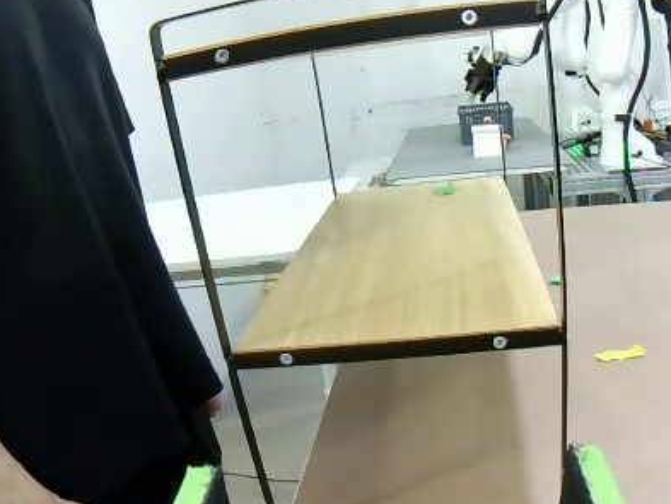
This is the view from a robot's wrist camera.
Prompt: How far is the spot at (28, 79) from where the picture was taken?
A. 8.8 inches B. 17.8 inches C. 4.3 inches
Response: B

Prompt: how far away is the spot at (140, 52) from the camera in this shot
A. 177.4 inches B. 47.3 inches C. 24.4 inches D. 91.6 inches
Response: D

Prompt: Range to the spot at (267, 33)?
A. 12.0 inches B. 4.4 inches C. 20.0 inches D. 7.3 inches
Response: A

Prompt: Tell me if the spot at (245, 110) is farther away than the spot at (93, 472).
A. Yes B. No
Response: A

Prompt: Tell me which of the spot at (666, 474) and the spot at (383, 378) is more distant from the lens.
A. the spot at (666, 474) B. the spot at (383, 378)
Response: B

